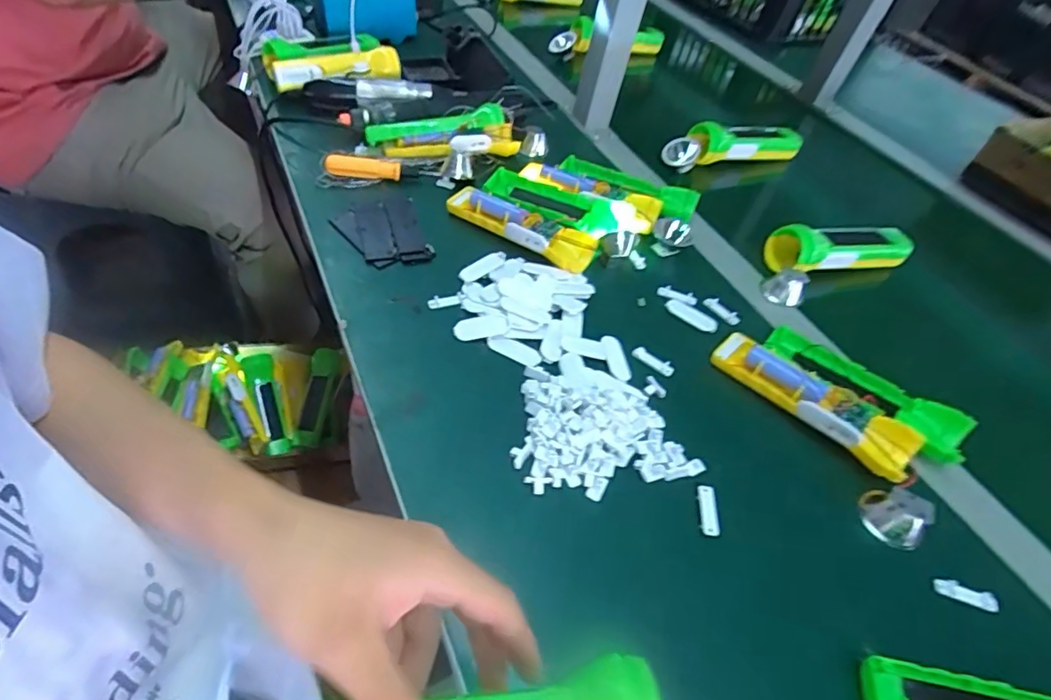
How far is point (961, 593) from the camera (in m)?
0.373
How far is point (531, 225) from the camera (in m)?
0.552
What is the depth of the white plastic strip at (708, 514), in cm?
39.4
